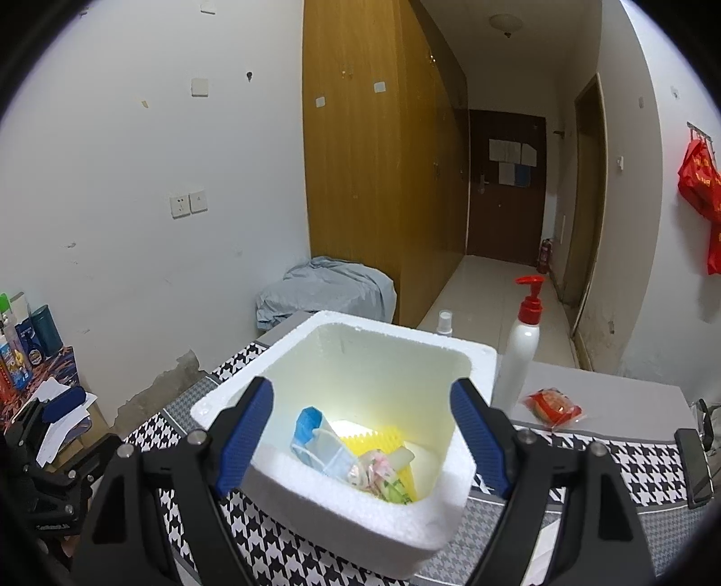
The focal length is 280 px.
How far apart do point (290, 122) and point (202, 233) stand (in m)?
0.796

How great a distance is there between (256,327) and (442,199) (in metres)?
1.678

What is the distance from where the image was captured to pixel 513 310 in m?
2.157

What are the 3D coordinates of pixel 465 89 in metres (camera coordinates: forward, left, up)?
(2.449, -1.291, 2.701)

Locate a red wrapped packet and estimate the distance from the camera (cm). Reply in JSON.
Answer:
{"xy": [552, 408], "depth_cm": 30.0}

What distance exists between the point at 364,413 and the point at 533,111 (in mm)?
3937

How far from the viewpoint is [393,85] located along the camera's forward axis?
1015 mm

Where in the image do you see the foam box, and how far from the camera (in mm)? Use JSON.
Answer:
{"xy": [343, 510], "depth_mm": 103}

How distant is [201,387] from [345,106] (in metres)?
1.430

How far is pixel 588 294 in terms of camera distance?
1.501m

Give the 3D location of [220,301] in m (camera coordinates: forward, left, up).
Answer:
(1.164, 0.650, 0.023)

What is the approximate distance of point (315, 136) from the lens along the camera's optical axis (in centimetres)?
133.2

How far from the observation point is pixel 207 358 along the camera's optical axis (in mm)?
1143

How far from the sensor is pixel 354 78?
1.074 meters

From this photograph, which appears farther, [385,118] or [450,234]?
[450,234]

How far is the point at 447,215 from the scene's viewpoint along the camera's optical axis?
7.519 feet

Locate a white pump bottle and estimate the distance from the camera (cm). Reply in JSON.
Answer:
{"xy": [518, 352], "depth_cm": 27.2}

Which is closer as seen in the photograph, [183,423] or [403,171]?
[183,423]

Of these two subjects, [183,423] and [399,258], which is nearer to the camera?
[183,423]

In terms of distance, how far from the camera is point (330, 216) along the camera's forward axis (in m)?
1.508
